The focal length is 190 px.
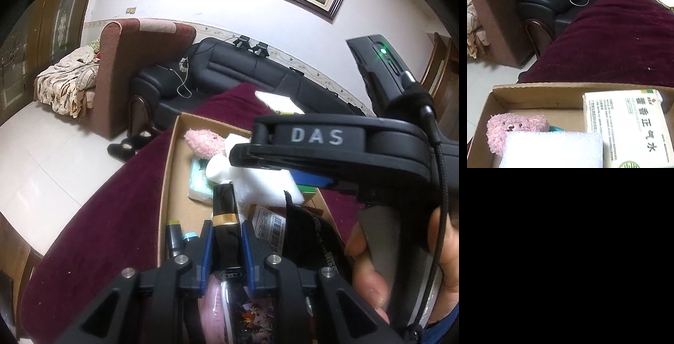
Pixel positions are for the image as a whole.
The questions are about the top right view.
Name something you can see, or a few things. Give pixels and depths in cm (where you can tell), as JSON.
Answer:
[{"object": "brown armchair", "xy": [504, 1], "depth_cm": 108.5}, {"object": "green-and-white medicine box", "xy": [633, 140], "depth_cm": 13.2}, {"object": "pink plush toy", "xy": [504, 130]}]

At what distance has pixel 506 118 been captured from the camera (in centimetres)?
15.6

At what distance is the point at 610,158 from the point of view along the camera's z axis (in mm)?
125

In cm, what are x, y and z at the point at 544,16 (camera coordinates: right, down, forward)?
(-14.7, -43.0, 112.2)

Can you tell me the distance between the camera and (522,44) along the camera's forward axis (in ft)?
4.501

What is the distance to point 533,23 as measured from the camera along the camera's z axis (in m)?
1.211

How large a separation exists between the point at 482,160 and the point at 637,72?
213 millimetres

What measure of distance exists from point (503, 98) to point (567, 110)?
7.4 cm

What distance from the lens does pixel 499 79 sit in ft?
4.791

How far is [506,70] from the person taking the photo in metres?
1.513

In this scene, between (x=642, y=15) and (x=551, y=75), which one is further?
(x=642, y=15)

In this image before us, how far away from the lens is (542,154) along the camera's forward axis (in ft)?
0.372

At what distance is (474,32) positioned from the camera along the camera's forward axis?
1.285 metres

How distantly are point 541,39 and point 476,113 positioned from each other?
72.5cm

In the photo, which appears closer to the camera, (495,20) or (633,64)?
(633,64)

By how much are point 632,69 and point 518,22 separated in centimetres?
117.6

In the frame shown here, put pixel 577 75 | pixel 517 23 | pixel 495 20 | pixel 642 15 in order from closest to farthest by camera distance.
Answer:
1. pixel 577 75
2. pixel 642 15
3. pixel 495 20
4. pixel 517 23

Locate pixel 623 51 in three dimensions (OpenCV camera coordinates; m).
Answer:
(0.077, -0.049, 0.267)
